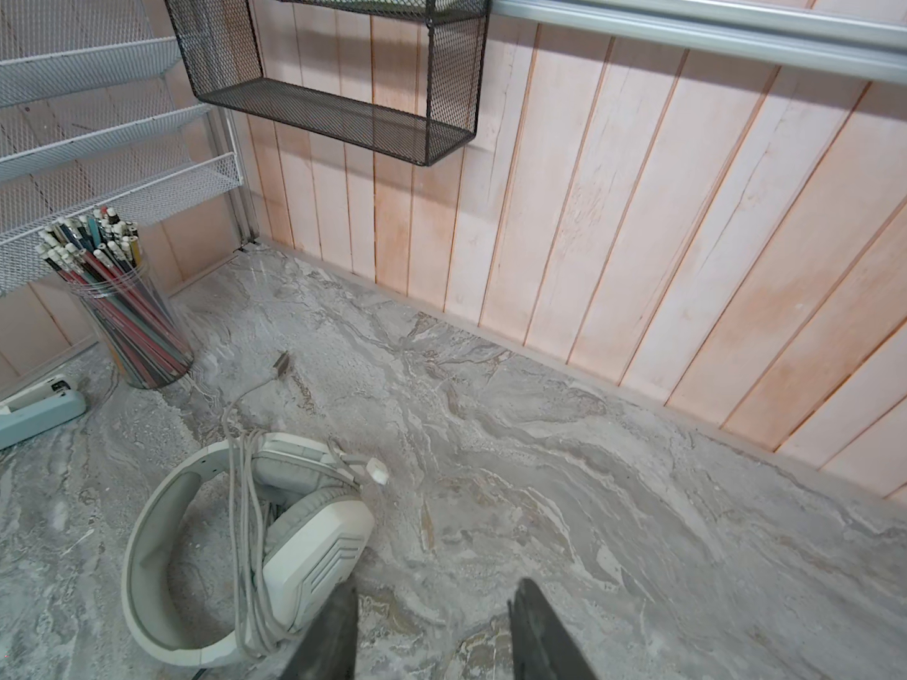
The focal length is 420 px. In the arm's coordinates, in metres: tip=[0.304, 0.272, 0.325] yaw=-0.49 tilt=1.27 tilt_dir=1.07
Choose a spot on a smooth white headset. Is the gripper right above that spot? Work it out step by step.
Smooth white headset: at (310, 548)
Spot straight below the gripper: below the picture
Error right in the picture ≈ -0.081 m
Error up in the picture ≈ 0.103 m
Picture right, in the arm's axes = (cos(yaw), sin(yaw)) = (cos(-0.49), sin(-0.49)) = (0.882, -0.471)
Picture up, in the arm's axes = (-sin(yaw), cos(yaw)) = (0.471, 0.882)
Move = error right × picture right + error up × picture up = -0.081 × (0.882, -0.471) + 0.103 × (0.471, 0.882) = (-0.023, 0.129) m
Goal = tip + move = (0.304, 0.272) + (-0.023, 0.129) = (0.281, 0.401) m
Distance to move = √((-0.023)² + 0.129²) = 0.131 m
Lined up (within 0.02 m)? 0.131 ≥ 0.02, so no
